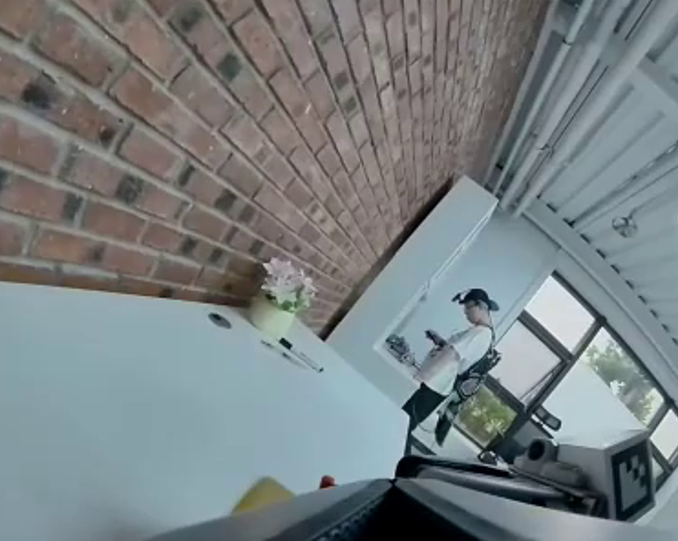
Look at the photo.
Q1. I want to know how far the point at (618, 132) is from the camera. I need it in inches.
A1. 50.7

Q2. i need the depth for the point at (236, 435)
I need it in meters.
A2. 0.343

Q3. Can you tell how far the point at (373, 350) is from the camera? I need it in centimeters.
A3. 153.3

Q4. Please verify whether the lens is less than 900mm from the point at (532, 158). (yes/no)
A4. no

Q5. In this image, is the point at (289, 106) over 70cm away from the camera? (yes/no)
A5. no

